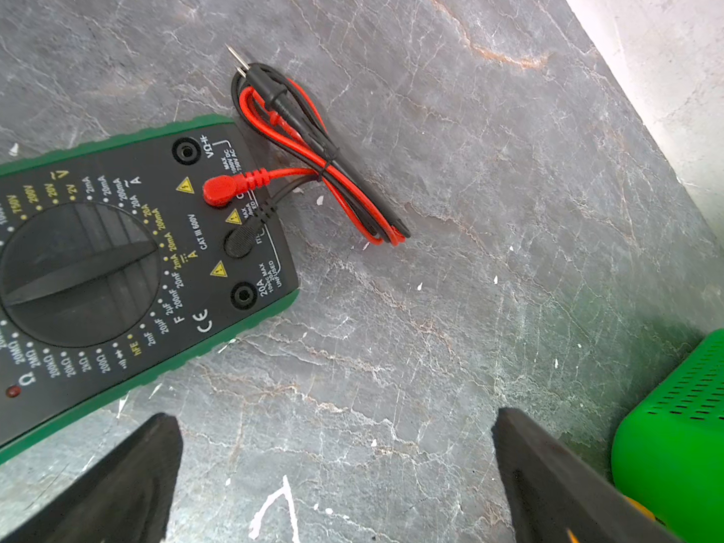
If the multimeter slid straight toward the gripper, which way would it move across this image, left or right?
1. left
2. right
2.
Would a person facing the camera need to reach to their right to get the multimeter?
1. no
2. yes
2.
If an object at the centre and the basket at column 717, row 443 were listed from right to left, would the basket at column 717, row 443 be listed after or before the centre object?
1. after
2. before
2.
